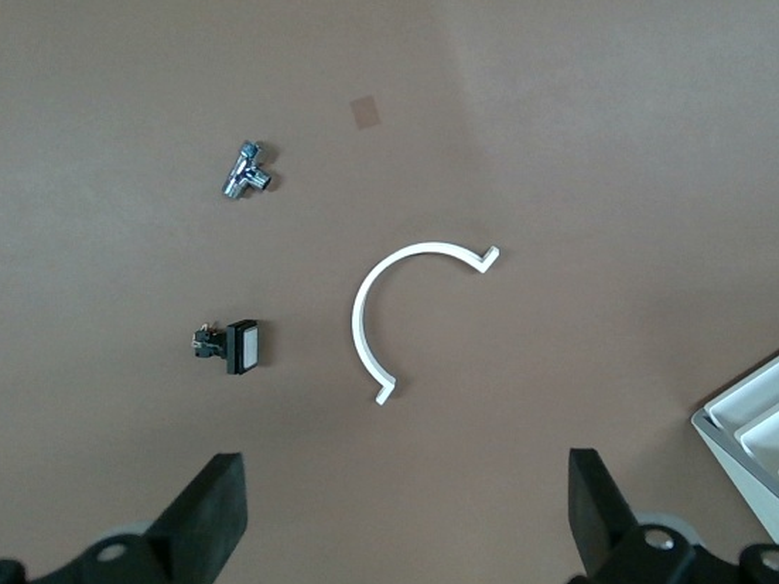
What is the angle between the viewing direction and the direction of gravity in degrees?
11
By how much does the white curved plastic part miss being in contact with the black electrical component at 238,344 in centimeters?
10.0
